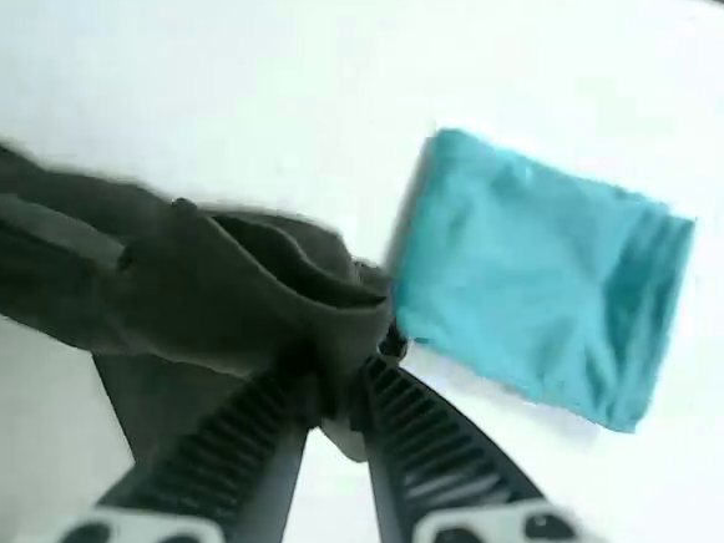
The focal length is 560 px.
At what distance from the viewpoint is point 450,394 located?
32.4 cm

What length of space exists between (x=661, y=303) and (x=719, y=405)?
0.09m

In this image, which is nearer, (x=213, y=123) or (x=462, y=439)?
(x=462, y=439)

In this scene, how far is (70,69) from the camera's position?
32.7 centimetres

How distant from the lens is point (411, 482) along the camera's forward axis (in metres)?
0.09

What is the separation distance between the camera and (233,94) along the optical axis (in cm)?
34.0

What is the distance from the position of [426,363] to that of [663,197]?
200mm

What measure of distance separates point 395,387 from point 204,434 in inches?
1.53

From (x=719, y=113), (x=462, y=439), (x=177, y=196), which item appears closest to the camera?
(x=462, y=439)

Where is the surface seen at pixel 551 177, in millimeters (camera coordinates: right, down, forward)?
(115, -57, 342)

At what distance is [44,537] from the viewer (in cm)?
7.0

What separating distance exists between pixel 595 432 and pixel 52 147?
0.35 metres

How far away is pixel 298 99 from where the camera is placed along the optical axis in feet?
1.14

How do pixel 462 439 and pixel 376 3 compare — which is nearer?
pixel 462 439

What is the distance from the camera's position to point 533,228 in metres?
0.33

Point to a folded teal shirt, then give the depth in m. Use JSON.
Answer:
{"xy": [537, 277], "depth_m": 0.327}

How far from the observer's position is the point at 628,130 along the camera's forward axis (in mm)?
382

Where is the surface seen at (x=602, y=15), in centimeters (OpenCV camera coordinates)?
(16.9, -18.0, 39.7)
